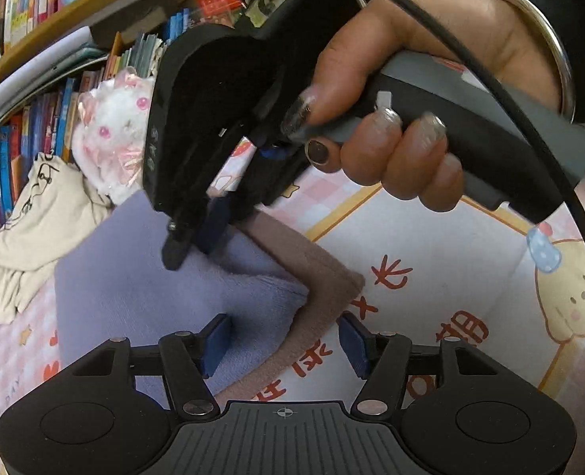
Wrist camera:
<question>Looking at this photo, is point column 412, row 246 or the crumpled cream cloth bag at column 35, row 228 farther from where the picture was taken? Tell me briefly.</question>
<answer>The crumpled cream cloth bag at column 35, row 228 is further away.</answer>
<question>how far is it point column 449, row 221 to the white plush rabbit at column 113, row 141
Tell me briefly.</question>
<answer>Roughly 38.0 centimetres.</answer>
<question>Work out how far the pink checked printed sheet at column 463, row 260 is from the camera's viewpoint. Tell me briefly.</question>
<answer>Roughly 17.3 centimetres.</answer>
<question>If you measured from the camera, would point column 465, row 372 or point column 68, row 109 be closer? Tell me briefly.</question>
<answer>The nearer one is point column 465, row 372.</answer>
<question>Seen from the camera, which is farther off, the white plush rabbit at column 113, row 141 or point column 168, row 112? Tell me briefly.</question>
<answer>The white plush rabbit at column 113, row 141 is further.</answer>
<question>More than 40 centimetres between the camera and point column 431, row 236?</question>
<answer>no</answer>
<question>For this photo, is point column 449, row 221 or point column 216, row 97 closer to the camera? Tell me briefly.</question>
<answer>Point column 216, row 97, I think.</answer>
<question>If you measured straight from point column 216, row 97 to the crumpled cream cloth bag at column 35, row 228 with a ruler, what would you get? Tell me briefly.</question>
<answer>About 44.2 centimetres, straight-line.</answer>
